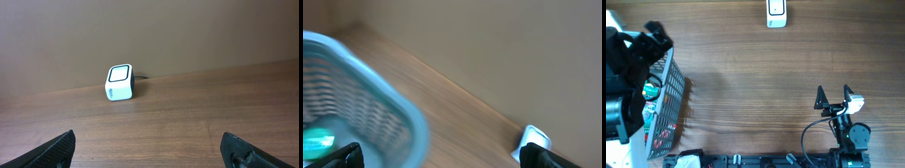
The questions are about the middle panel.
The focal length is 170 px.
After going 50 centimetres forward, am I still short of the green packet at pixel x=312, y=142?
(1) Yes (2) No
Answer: (2) No
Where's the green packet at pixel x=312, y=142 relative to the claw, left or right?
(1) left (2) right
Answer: (1) left
